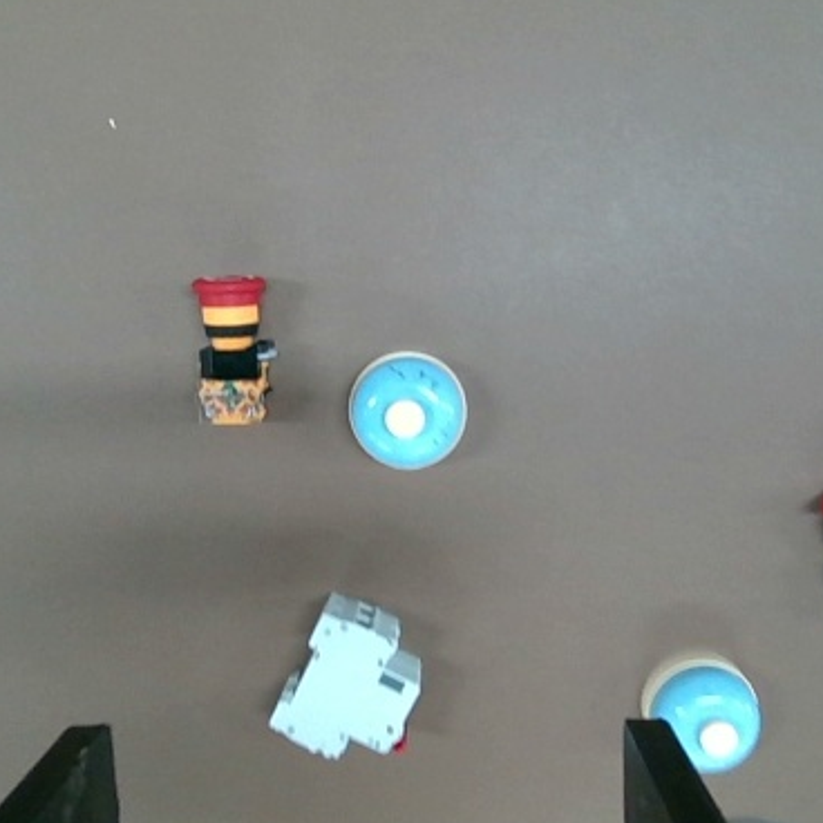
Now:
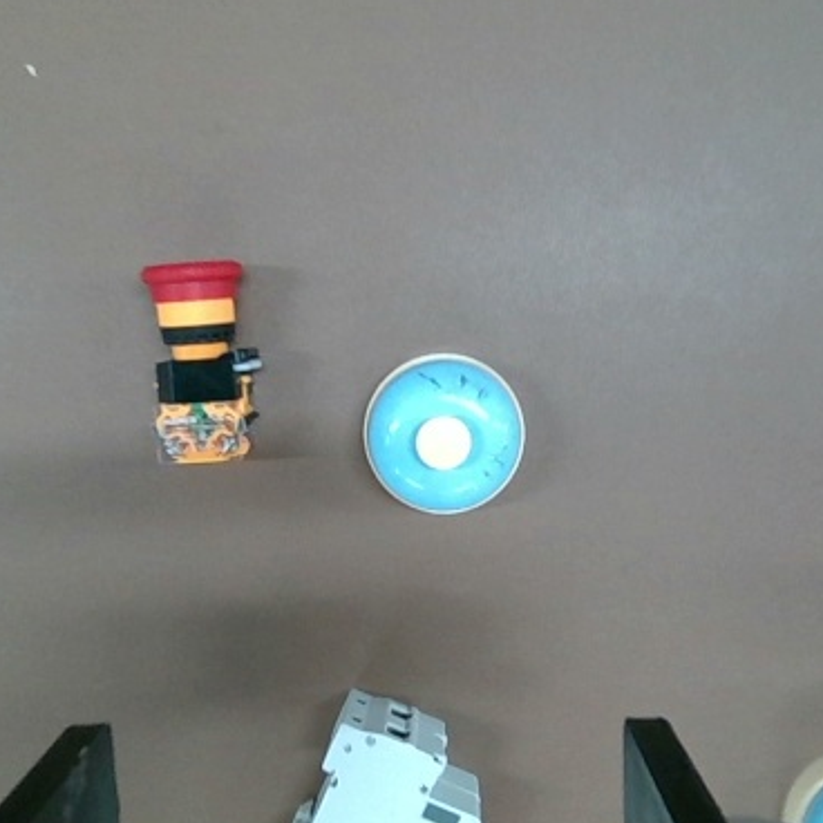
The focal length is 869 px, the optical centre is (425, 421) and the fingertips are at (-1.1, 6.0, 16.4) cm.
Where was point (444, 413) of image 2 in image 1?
[407, 397]
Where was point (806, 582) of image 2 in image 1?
[667, 530]
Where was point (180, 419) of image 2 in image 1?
[216, 391]
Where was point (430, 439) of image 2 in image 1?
[395, 415]
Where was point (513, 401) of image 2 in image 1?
[459, 389]
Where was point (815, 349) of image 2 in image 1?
[683, 362]
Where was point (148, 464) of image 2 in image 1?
[190, 421]
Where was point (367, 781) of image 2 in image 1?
[340, 655]
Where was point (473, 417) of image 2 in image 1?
[427, 401]
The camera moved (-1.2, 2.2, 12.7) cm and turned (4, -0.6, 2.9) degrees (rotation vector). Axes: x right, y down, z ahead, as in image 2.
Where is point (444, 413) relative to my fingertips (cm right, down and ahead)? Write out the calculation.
Match in image 1: (407, 397)
Lens distortion: small
Without the rotation = (407, 397) rotated by (-4, 0.6, -2.9) degrees = (416, 458)
Disparity in y = 458 - 413 = 45 px
Pixels from centre = 458 - 421 = 37 px
Depth = (focal length · move down - pixels from centre · move ahead) / disparity = (869 · 2.2 - 37 · 12.7) / 45 = (1911.8 - 469.9) / 45 = 1441.9 / 45 = 32.0 cm
Right of the camera = (x - centre x) · depth / focal length = (444 - 425) · 32.0 / 869 = 0.7 cm
Down from the camera = (y - centre y) · depth / focal length = (413 - 421) · 32.0 / 869 = -0.3 cm
From the fingertips = (right, down, depth) - fingertips = (0.7, -0.3, 32.0) - (-1.1, 6.0, 16.4) = (1.8, -6.3, 15.6) cm
Between the fingers? no
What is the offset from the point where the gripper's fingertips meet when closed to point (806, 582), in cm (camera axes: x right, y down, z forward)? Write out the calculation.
Match in image 1: (667, 530)
Lens distortion: small
Without the rotation = (667, 530) rotated by (-4, 0.6, -2.9) degrees = (686, 580)
Disparity in x = 686 - 806 = -120 px
Pixels from centre = 686 - 425 = 261 px
Depth = (focal length · move right - pixels from centre · move ahead) / disparity = (869 · (-1.2) - 261 · 12.7) / (-120) = (-1042.8 - 3314.7) / (-120) = -4357.5 / (-120) = 36.3 cm
Right of the camera ≈ 16.0 cm
Down from the camera ≈ 6.8 cm
From the fingertips = (right, down, depth) - fingertips = (16.0, 6.8, 36.3) - (-1.1, 6.0, 16.4) = (17.1, 0.8, 19.9) cm
Between the fingers? no
